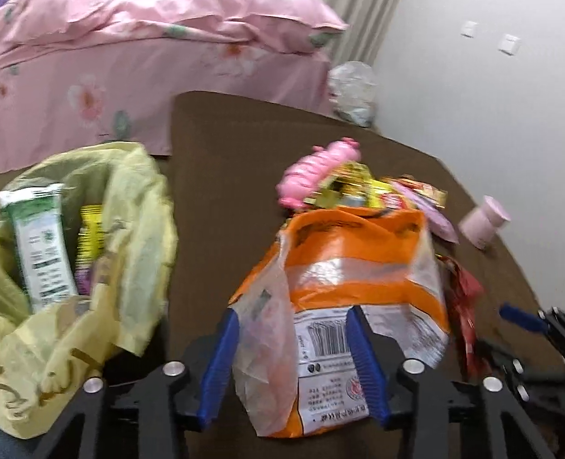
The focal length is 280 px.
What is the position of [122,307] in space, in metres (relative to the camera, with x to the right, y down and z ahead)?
(-0.098, 0.046, 0.145)

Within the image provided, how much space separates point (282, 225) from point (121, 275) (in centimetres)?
12.9

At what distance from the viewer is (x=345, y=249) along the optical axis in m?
0.17

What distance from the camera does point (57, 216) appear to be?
0.714 feet

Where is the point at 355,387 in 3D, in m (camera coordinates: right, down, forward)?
(0.038, 0.082, 0.125)

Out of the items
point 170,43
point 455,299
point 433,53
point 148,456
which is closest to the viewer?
point 148,456

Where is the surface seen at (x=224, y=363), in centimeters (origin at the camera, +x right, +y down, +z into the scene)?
(-2.0, 4.6, 8.6)

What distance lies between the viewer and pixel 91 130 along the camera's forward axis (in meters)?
0.48

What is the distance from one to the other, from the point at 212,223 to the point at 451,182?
50.1cm

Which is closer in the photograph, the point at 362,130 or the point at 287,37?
the point at 287,37

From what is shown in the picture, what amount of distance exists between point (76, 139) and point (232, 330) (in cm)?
65.1

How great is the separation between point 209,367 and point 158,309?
0.315ft

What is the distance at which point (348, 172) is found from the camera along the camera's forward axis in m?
0.26

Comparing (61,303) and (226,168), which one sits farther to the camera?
(226,168)

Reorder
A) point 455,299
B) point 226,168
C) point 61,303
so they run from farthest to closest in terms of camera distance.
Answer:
point 226,168
point 455,299
point 61,303

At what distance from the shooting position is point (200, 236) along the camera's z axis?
19.4 cm

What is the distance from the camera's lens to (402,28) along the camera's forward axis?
1433 millimetres

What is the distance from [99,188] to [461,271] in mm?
374

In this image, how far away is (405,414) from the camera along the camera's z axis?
5.7 centimetres

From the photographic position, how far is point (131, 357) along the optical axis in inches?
5.42

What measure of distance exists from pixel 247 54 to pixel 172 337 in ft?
1.52

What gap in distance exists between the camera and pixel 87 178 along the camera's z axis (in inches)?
9.65

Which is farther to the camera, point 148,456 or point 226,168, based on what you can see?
point 226,168
